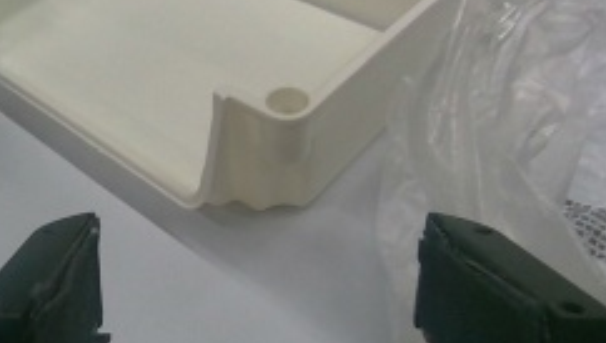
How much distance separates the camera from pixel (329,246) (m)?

0.260m

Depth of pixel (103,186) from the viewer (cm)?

27.9cm

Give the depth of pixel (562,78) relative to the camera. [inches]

8.4in

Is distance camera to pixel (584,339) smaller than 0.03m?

no

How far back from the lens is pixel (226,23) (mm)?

377mm

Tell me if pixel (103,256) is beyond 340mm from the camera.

no

